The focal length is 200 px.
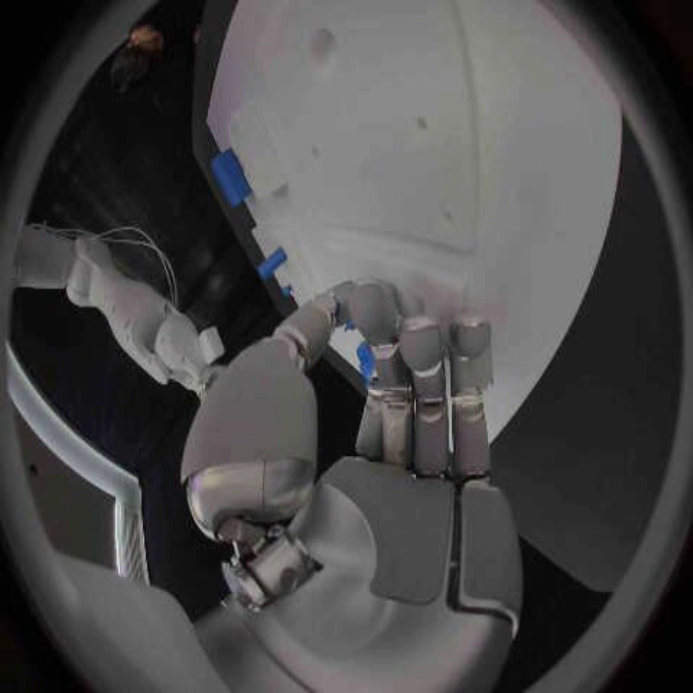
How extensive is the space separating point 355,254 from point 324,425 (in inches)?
30.81

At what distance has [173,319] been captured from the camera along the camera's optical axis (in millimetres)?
262

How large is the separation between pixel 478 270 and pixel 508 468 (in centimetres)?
18.5

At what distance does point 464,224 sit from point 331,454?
82.0 centimetres

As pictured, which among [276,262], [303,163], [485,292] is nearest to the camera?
[485,292]

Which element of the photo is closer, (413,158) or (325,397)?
(413,158)

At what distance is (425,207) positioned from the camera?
0.073m

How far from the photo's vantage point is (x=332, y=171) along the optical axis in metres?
0.098

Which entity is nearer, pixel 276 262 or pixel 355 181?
pixel 355 181

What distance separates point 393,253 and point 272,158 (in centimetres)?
12.2

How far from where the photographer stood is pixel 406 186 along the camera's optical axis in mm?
73

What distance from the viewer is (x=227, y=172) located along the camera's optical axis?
0.486 ft

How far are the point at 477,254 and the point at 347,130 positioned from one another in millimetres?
77

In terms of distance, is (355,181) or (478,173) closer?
(478,173)

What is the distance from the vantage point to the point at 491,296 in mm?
79

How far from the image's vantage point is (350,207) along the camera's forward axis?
108mm

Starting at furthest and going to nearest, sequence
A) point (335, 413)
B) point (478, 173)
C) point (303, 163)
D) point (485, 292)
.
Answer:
point (335, 413) > point (303, 163) > point (485, 292) > point (478, 173)

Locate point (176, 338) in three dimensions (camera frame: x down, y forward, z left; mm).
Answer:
(-11, 259, 295)

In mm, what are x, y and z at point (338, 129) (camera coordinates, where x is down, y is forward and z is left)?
(-87, 75, 5)

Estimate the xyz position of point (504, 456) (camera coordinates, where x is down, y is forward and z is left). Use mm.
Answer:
(88, 147, -153)

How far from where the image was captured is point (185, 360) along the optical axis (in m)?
0.271

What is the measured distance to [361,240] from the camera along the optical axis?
12.7 cm

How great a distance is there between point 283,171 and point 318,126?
6.9cm
